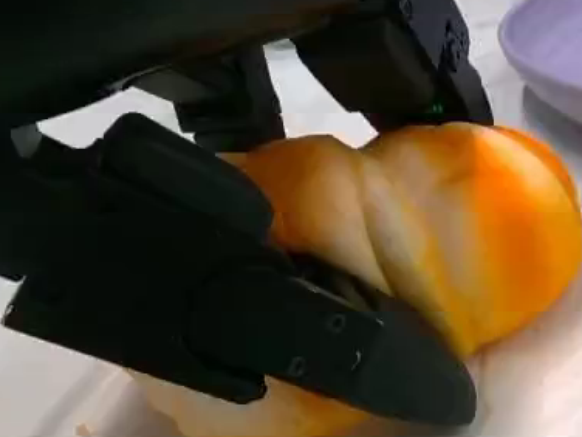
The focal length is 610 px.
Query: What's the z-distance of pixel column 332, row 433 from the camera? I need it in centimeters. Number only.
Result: 13
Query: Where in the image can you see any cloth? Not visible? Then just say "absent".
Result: absent
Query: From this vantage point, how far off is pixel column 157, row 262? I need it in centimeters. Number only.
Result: 9
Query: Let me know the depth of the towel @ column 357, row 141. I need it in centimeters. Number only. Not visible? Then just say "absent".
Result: absent
